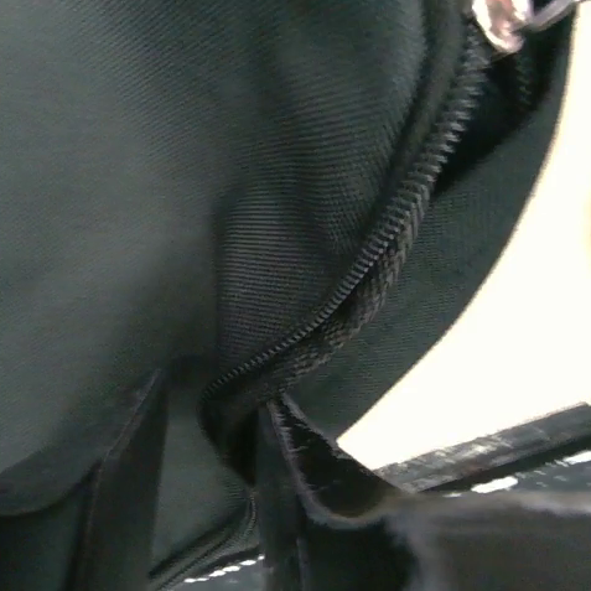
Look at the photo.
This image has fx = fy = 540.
(1) In the approach direction, what's the distance between the fingertips and the bag at (70, 203)? No need to be exact.
Solution: Along the gripper's pointing direction, the bag at (70, 203) lies ahead of the fingertips by 6 centimetres.
(2) In the photo, does the bag at (70, 203) appear to the left of the hand?
Solution: Yes
